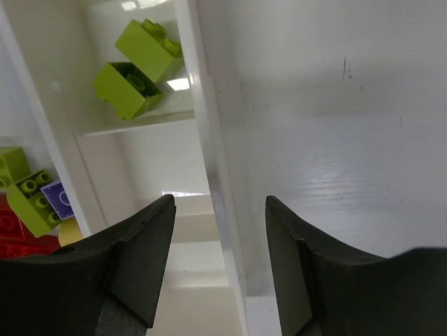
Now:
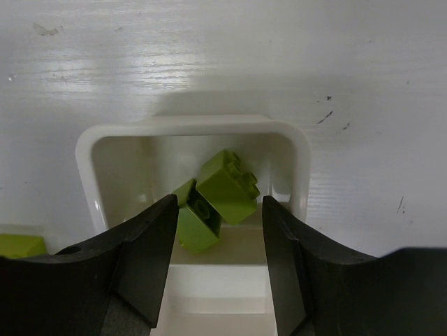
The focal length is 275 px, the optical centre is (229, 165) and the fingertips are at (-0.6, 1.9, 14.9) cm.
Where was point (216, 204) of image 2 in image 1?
[143, 67]
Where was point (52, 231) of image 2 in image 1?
[29, 139]
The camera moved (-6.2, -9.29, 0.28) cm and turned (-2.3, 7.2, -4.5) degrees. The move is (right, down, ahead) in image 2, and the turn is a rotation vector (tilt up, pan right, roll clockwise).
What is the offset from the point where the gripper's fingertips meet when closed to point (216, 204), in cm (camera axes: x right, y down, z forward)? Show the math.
Match in image 1: (143, 67)
Lens distortion: small
Without the rotation = (143, 67) rotated by (2.3, -7.2, 4.5) degrees = (111, 41)
Disparity in y = 41 - 204 = -163 px
Pixels from centre = 41 - 165 = -124 px
Depth = (focal length * move down - pixels from centre * move ahead) / disparity = (275 * (-9.29) - (-124) * 0.28) / (-163) = (-2554.75 - (-34.72)) / (-163) = -2520.03 / (-163) = 15.5 cm
Right of the camera = (x - centre x) * depth / focal length = (216 - 229) * 15.5 / 275 = -0.7 cm
Down from the camera = (y - centre y) * depth / focal length = (204 - 165) * 15.5 / 275 = 2.2 cm
Offset = (right, down, depth) - fingertips = (-0.7, 2.2, 15.5) - (-0.6, 1.9, 14.9) = (-0.1, 0.3, 0.6) cm
Would the fingertips close on that exact spot? yes
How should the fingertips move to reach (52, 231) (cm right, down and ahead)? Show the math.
Match in image 1: (29, 139)
Lens distortion: small
Without the rotation = (29, 139) rotated by (2.3, -7.2, 4.5) degrees = (-27, 105)
Disparity in y = 105 - 231 = -126 px
Pixels from centre = 105 - 165 = -60 px
Depth = (focal length * move down - pixels from centre * move ahead) / disparity = (275 * (-9.29) - (-60) * 0.28) / (-126) = (-2554.75 - (-16.8)) / (-126) = -2537.95 / (-126) = 20.1 cm
Right of the camera ≈ -13.1 cm
Down from the camera ≈ 4.8 cm
Offset = (right, down, depth) - fingertips = (-13.1, 4.8, 20.1) - (-0.6, 1.9, 14.9) = (-12.5, 2.9, 5.2) cm
Would the fingertips close on that exact spot? no
